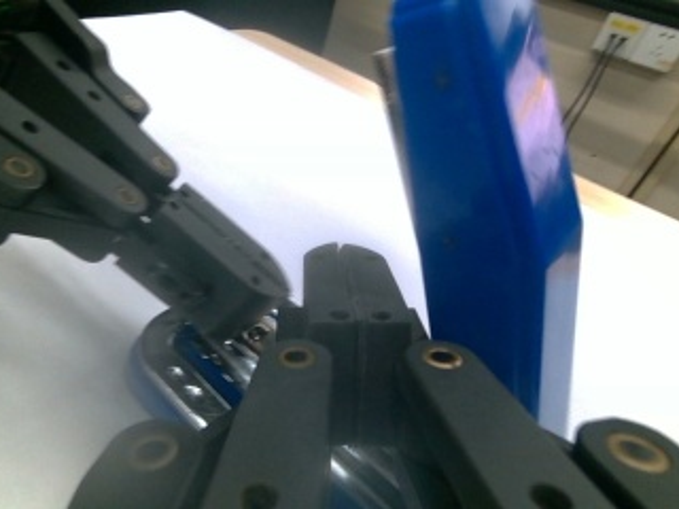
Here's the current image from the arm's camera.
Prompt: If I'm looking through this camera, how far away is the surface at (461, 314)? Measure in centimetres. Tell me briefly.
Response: The surface at (461, 314) has a depth from the camera of 7.9cm.

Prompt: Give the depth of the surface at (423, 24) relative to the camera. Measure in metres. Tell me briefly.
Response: The z-distance from the camera to the surface at (423, 24) is 0.068m.

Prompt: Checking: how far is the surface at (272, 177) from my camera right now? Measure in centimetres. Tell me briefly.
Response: In this image, the depth of the surface at (272, 177) is roughly 24.7cm.

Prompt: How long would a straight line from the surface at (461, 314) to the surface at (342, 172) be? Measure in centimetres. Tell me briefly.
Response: Taking depth into account, the surface at (461, 314) and the surface at (342, 172) are 19.7cm apart.

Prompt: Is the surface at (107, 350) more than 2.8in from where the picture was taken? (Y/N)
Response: Y

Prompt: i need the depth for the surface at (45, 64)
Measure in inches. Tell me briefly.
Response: The surface at (45, 64) is at a depth of 4.2in.

